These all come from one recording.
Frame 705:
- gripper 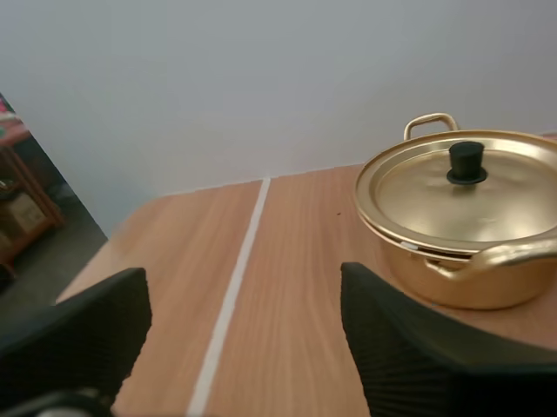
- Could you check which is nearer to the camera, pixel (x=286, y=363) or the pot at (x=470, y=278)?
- That would be the pot at (x=470, y=278).
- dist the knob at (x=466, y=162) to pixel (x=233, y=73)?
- Estimated: 30.6 centimeters.
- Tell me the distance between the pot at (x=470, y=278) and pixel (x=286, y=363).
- Close to 14.1 centimeters.
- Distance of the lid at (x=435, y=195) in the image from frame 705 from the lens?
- I'd estimate 25.1 centimeters.
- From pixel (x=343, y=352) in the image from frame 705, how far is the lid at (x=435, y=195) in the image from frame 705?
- Roughly 13.4 centimeters in a straight line.
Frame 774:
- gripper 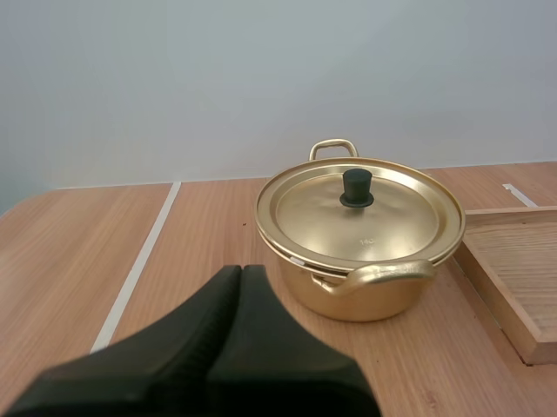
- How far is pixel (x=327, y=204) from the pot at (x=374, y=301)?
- Around 8.6 centimeters.
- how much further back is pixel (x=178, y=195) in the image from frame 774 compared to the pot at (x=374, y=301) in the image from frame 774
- 22.7 centimeters farther.
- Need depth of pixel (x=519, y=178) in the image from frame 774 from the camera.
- About 45.6 centimeters from the camera.
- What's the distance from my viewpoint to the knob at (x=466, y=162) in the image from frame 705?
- Roughly 24.4 centimeters from the viewpoint.
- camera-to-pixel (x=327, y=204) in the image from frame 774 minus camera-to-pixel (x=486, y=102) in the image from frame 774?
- Roughly -16.3 centimeters.
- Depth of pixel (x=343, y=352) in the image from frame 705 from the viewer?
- Maybe 24.6 centimeters.
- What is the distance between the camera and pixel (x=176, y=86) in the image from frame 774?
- Roughly 42.6 centimeters.
